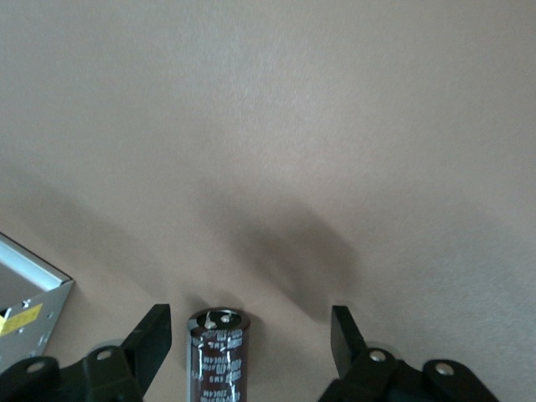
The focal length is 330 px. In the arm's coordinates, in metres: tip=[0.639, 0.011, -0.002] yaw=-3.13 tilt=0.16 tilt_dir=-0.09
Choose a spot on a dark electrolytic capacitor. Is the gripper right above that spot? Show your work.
Dark electrolytic capacitor: pixel (216, 368)
Where the gripper would land: (250, 327)
Error right in the picture ≈ -0.010 m
Error up in the picture ≈ -0.009 m
Picture right, in the arm's axes = (cos(yaw), sin(yaw)) = (cos(-3.13), sin(-3.13)) = (-1.000, -0.012)
Picture up, in the arm's axes = (-sin(yaw), cos(yaw)) = (0.012, -1.000)
Move = error right × picture right + error up × picture up = -0.010 × (-1.000, -0.012) + (-0.009) × (0.012, -1.000) = (0.010, 0.009) m
Goal = tip + move = (0.639, 0.011) + (0.010, 0.009) = (0.649, 0.020) m
Distance to move = √(0.010² + 0.009²) = 0.013 m
Lined up (within 0.02 m)? 0.013 < 0.02, so yes
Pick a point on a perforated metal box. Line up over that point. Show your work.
Perforated metal box: pixel (34, 288)
Where the gripper would land: (250, 327)
Error right in the picture ≈ -0.112 m
Error up in the picture ≈ 0.020 m
Picture right, in the arm's axes = (cos(yaw), sin(yaw)) = (cos(-3.13), sin(-3.13)) = (-1.000, -0.012)
Picture up, in the arm's axes = (-sin(yaw), cos(yaw)) = (0.012, -1.000)
Move = error right × picture right + error up × picture up = -0.112 × (-1.000, -0.012) + 0.020 × (0.012, -1.000) = (0.112, -0.019) m
Goal = tip + move = (0.639, 0.011) + (0.112, -0.019) = (0.751, -0.008) m
Distance to move = √(0.112² + (-0.019)²) = 0.114 m
Lined up already (within 0.02 m)? 0.114 ≥ 0.02, so no
